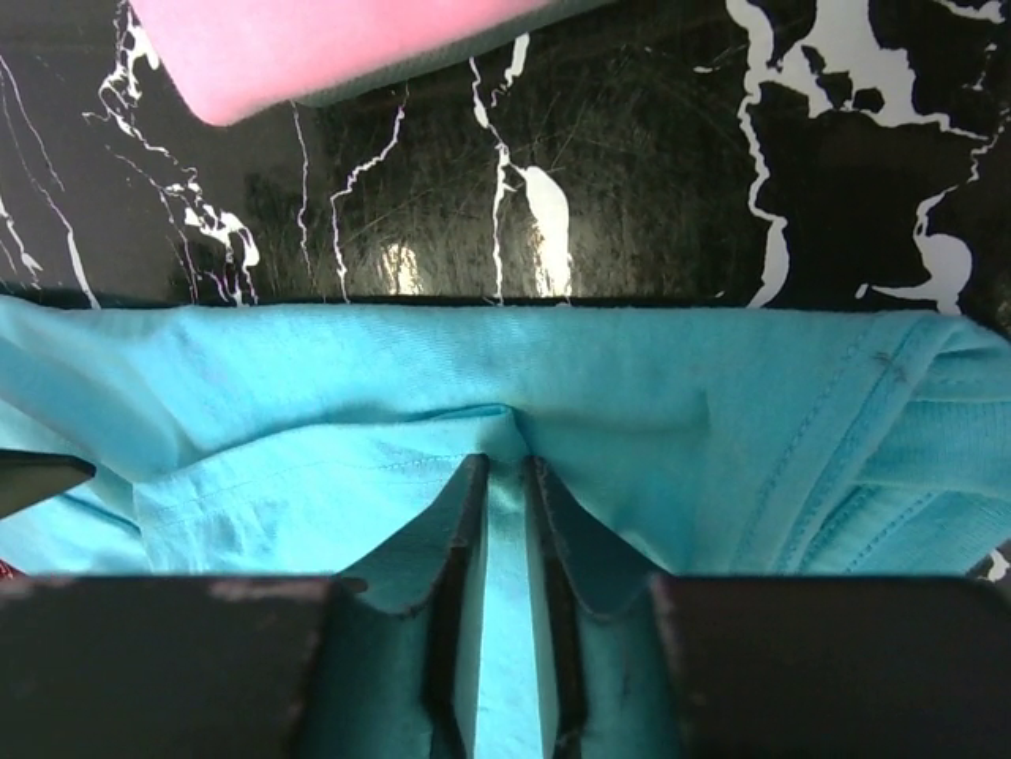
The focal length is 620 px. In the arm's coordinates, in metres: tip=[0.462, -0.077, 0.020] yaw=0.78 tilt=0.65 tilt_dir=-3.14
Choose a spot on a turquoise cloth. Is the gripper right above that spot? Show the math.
Turquoise cloth: at (258, 438)
Where the gripper would land: (504, 466)
Error right in the image ≈ -0.092 m
Error up in the image ≈ -0.017 m, ignoring height (the point only appears above the landing spot because of the viewpoint)
Image right, in the arm's axes = (cos(yaw), sin(yaw)) = (cos(0.78), sin(0.78)) = (0.711, 0.703)
Image up, in the arm's axes = (-sin(yaw), cos(yaw)) = (-0.703, 0.711)
Move = error right × image right + error up × image up = -0.092 × (0.711, 0.703) + (-0.017) × (-0.703, 0.711) = (-0.053, -0.077) m
Goal = tip + move = (0.462, -0.077) + (-0.053, -0.077) = (0.409, -0.154) m
Distance to move = √((-0.053)² + (-0.077)²) = 0.093 m
Lined up (within 0.02 m)? 0.093 ≥ 0.02, so no
